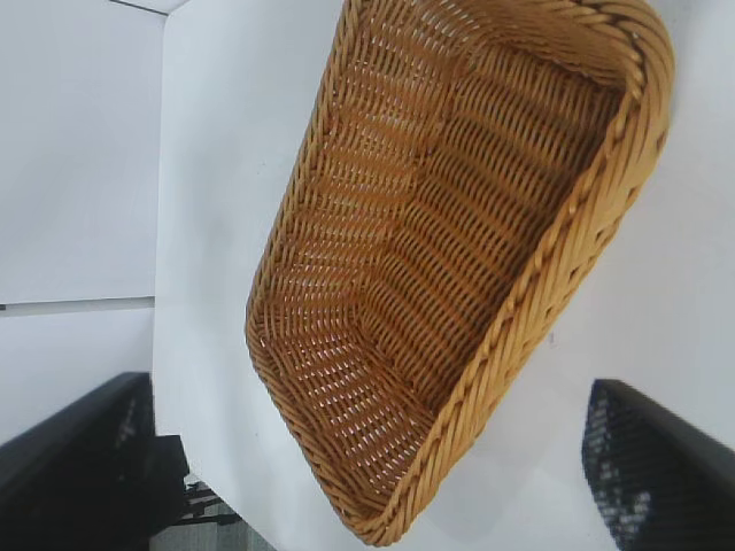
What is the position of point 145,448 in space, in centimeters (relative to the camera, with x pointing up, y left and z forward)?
(-3.6, 4.4, 11.5)

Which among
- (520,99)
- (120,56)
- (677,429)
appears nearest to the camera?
(677,429)

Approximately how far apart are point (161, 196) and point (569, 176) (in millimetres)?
587

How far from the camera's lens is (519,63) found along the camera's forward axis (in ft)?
1.093

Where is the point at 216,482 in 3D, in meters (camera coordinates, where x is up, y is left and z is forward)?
(-0.237, 0.166, 0.636)

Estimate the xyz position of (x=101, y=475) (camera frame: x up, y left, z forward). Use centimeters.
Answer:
(-3.6, 4.5, 9.9)

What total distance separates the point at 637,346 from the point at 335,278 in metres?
0.197

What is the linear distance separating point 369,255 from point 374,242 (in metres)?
0.011

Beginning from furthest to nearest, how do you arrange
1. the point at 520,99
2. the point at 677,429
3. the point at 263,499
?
the point at 263,499 > the point at 520,99 > the point at 677,429

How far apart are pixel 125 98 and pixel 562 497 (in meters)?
0.688

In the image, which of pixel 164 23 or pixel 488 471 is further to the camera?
pixel 164 23

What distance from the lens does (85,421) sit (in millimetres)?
95

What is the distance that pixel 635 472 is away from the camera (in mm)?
103

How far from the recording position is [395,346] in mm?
396

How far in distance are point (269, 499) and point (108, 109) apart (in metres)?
0.511

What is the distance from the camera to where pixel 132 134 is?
0.764 metres

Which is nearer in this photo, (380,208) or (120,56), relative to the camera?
(380,208)

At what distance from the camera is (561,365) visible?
12.32 inches

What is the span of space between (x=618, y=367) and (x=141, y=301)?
0.674 meters

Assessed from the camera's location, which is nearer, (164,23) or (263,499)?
(263,499)

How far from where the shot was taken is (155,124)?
0.778 metres

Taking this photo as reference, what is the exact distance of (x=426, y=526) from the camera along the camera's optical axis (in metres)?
0.388

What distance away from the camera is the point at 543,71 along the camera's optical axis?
32.3cm
